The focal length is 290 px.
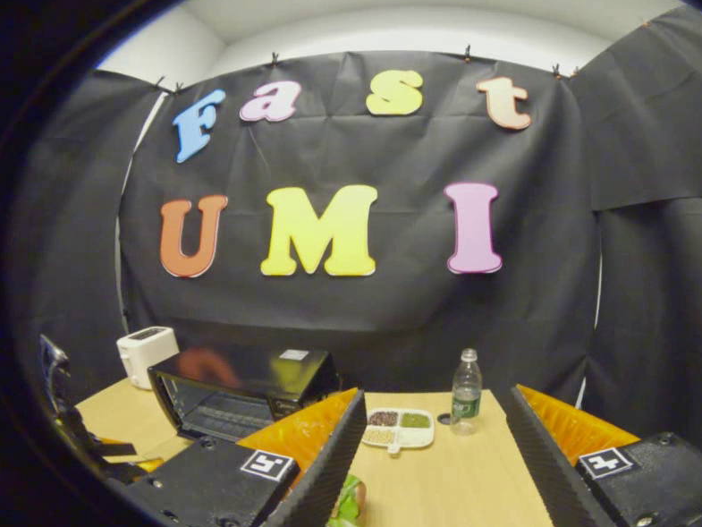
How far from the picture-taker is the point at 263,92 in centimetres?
91.3

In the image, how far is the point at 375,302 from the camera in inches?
33.16

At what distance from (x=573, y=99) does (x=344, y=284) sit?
124.8cm

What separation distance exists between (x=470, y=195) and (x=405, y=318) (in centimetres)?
47.4

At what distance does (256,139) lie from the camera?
0.91m

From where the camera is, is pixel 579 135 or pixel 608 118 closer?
pixel 608 118

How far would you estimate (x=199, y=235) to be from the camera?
89.1 cm

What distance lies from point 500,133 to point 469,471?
43.77 inches

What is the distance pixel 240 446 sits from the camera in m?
0.08

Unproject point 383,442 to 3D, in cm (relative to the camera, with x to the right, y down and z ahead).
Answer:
(4.0, 42.2, 49.6)

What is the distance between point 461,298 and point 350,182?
1.757ft

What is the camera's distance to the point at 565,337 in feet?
2.41

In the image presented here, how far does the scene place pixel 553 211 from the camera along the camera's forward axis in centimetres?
77.0

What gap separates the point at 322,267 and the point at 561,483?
841 mm

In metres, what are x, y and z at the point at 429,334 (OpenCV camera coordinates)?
(0.231, 0.242, 0.819)

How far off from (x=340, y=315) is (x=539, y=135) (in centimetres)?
97.6

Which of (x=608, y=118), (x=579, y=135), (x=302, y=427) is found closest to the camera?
(x=302, y=427)

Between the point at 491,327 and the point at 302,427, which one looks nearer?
the point at 302,427

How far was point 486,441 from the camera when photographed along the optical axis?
45.5cm

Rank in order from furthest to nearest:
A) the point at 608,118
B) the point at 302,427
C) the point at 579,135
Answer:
the point at 579,135 > the point at 608,118 > the point at 302,427

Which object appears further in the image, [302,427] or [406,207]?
[406,207]

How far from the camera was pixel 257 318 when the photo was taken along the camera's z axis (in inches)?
34.13

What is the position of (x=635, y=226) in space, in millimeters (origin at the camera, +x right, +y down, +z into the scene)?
(796, -144, 519)
